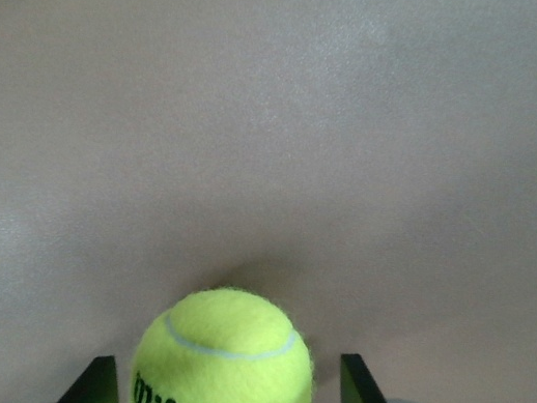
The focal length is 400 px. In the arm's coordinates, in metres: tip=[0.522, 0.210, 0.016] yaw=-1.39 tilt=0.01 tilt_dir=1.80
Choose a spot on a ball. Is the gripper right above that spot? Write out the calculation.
Ball: pixel (224, 377)
Spot straight below the gripper: (228, 364)
Offset right in the picture ~ 0.002 m
Offset up in the picture ~ 0.014 m, after correcting for the viewing angle (in raw pixels, the point is below the landing spot)
Picture right, in the arm's axes = (cos(yaw), sin(yaw)) = (cos(-1.39), sin(-1.39)) = (0.180, -0.984)
Picture up, in the arm's axes = (-sin(yaw), cos(yaw)) = (0.984, 0.180)
Move = offset right * picture right + offset up * picture up = 0.002 * (0.180, -0.984) + 0.014 * (0.984, 0.180) = (0.014, 0.001) m
New position = tip + move = (0.522, 0.210) + (0.014, 0.001) = (0.536, 0.211) m
Distance to move = sqrt(0.014**2 + 0.001**2) = 0.014 m
Lined up (within 0.02 m)? 0.014 < 0.02, so yes
